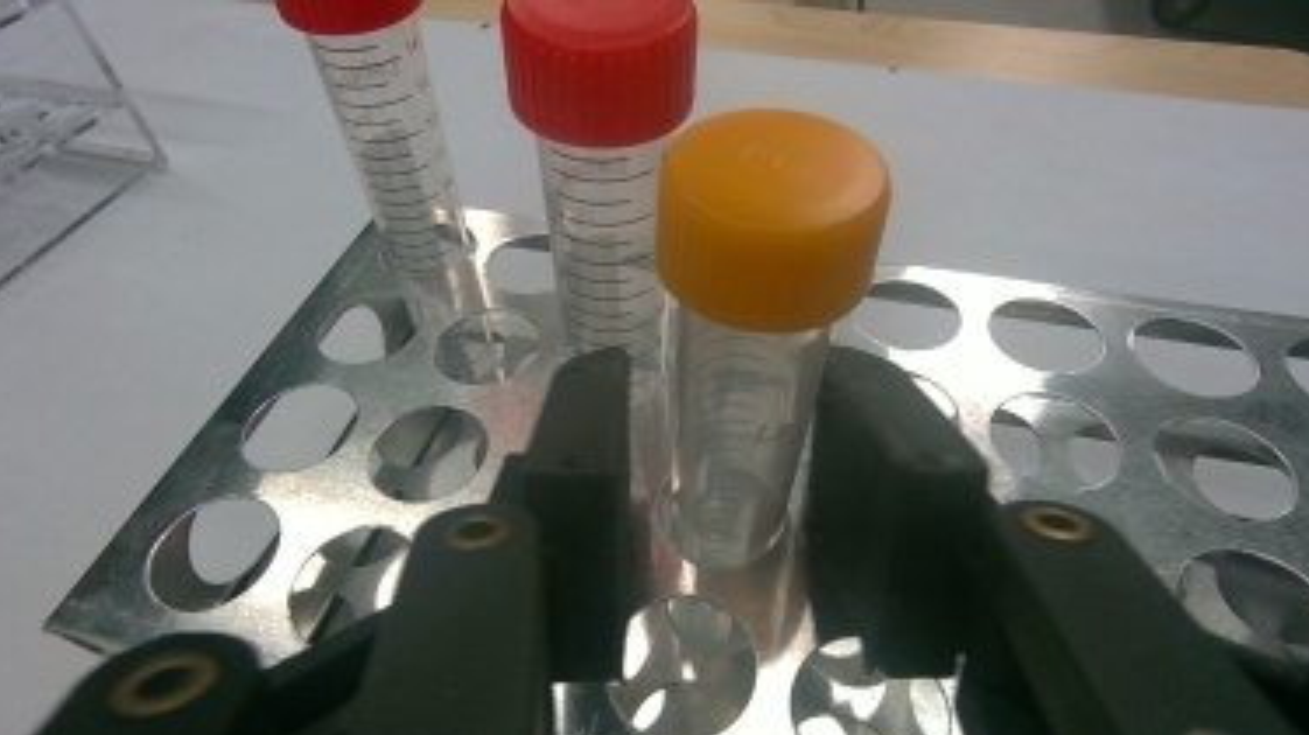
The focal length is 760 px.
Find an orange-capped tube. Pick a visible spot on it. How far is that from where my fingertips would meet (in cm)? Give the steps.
Where the fingertips would meet: pixel (727, 478), depth ≈ 11.2 cm
Orange-capped tube: pixel (764, 330), depth ≈ 7.1 cm
Forward = object depth - fingertip depth = 7.1 - 11.2 = -4.1 cm
Right of the fingertips ≈ 0.0 cm
Down from the fingertips ≈ -1.7 cm
Total distance = sqrt(forward^2 + right^2 + down^2) = sqrt((-4.1)^2 + 0.0^2 + (-1.7)^2) = 4.4 cm
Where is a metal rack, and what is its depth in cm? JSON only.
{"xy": [1135, 421], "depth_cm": 10.6}
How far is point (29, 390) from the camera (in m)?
0.234
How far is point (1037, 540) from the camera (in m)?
0.070
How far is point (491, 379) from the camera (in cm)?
12.9
